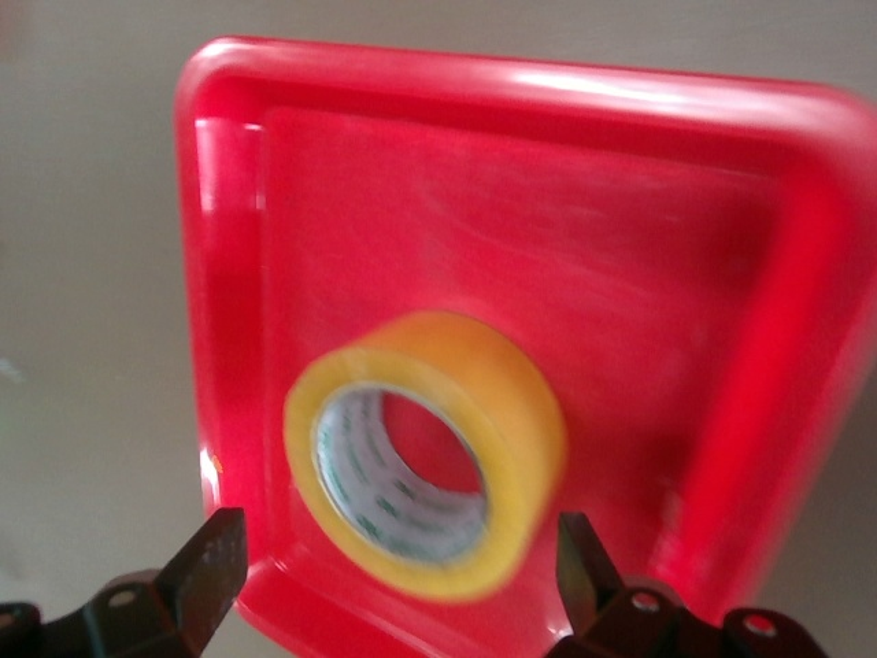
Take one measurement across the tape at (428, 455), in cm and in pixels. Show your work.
Real size ≈ 12.0 cm
Opposite edges: (316, 520), (555, 401)
Apparent size = √((555 - 316)² + (520 - 401)²) = 267 px
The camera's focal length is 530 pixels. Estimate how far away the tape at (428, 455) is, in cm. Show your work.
Depth = focal length · real size / apparent size = 530 · 12.0 / 267 = 23.8 cm
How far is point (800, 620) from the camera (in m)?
0.202
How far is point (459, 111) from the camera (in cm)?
18.7
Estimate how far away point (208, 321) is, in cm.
26.4
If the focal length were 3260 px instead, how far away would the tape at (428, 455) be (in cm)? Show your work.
Depth = focal length · real size / apparent size = 3260 · 12.0 / 267 = 146.5 cm
